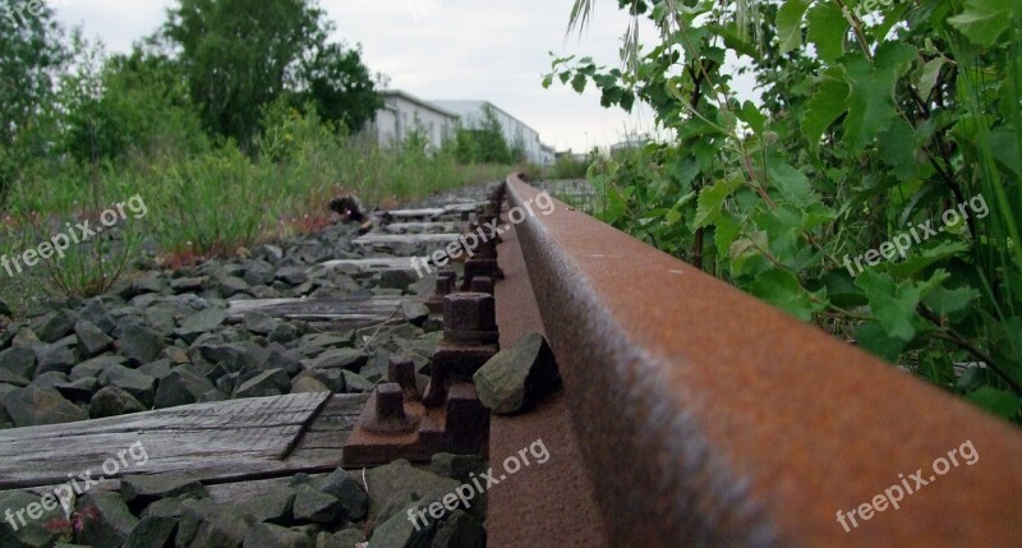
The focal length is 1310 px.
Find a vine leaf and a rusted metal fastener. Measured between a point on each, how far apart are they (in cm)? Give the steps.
Vine leaf: at (874, 92), depth ≈ 98.9 cm
Rusted metal fastener: at (463, 342), depth ≈ 107.8 cm
Offset across the image ≈ 36.9 cm
Depth offset = 107.8 - 98.9 = 8.9 cm
Distance = sqrt(offset across the image^2 + depth offset^2) = sqrt(36.9^2 + 8.9^2) = 38.0 cm
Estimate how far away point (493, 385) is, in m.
1.032
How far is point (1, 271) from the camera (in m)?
1.406
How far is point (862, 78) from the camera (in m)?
0.991
